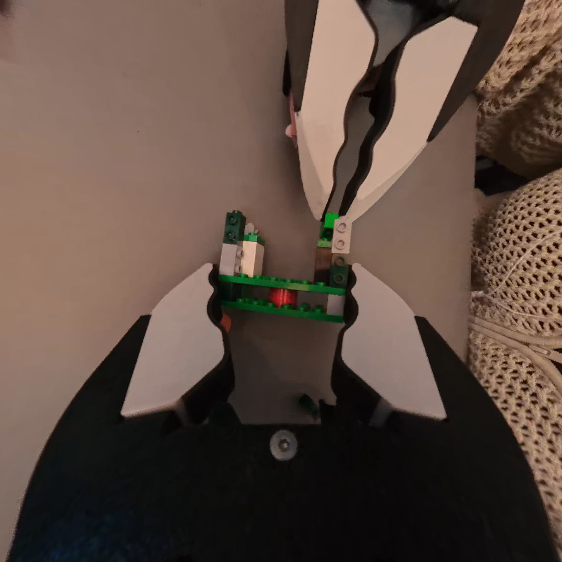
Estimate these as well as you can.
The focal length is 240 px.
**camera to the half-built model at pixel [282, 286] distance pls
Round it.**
4 inches.

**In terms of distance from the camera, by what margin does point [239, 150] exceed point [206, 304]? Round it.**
2 inches.

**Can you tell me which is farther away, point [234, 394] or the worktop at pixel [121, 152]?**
Point [234, 394].

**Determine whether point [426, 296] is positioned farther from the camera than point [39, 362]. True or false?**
True.

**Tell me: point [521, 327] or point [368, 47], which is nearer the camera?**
Point [368, 47].

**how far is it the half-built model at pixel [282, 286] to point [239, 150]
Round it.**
4 inches.

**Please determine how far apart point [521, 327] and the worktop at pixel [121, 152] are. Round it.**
14 inches.

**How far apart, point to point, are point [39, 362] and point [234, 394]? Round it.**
4 inches.

